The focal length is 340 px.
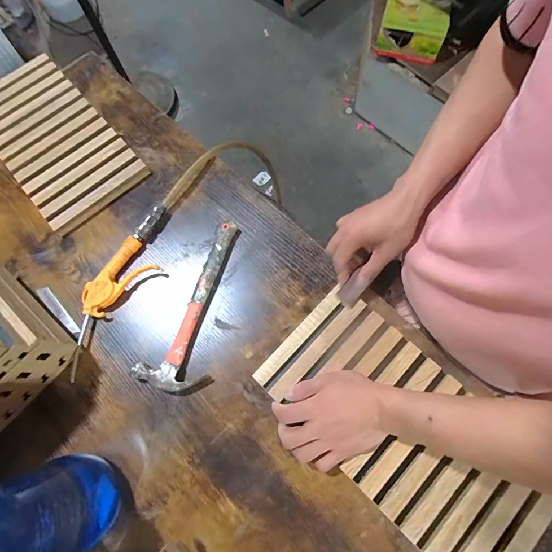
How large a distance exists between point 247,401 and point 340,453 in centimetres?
13.9

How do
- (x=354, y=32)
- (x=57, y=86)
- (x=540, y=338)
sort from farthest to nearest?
(x=354, y=32) → (x=57, y=86) → (x=540, y=338)

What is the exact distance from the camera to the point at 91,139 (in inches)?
23.69

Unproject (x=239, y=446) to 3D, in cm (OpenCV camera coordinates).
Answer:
(-5.0, 22.9, 45.6)

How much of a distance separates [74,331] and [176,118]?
1588 millimetres

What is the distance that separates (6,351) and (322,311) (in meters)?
0.383

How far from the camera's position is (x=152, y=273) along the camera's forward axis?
1.766 ft

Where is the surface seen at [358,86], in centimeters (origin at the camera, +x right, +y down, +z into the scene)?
(42.5, -98.1, 175.4)

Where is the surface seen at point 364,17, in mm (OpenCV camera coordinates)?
(531, -1558, 2037)

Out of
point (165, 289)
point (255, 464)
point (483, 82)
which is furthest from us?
point (165, 289)

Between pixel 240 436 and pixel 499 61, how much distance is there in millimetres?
549

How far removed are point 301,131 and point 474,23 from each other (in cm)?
82.7

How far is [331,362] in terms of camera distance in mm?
463

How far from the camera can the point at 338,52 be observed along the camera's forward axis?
201.7 cm

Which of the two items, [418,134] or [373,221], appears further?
[418,134]

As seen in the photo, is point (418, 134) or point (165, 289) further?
point (418, 134)

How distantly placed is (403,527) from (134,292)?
0.479 metres

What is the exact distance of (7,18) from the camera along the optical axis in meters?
1.194

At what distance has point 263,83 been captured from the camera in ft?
6.320

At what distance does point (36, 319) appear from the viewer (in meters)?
0.445

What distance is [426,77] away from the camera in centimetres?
138.6

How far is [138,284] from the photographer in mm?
531
